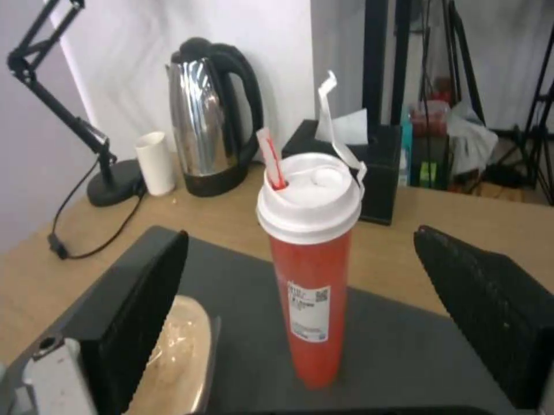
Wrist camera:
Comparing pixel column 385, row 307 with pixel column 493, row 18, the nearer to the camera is pixel column 385, row 307.
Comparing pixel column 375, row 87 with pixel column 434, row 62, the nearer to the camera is pixel column 375, row 87.
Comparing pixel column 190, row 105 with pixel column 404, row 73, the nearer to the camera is pixel column 190, row 105.
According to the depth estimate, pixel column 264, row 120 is 64 centimeters from the camera.
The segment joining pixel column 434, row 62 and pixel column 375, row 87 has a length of 206 centimeters.
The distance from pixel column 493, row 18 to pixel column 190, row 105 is 237 centimeters.
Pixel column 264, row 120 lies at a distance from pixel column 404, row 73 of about 63 centimeters.
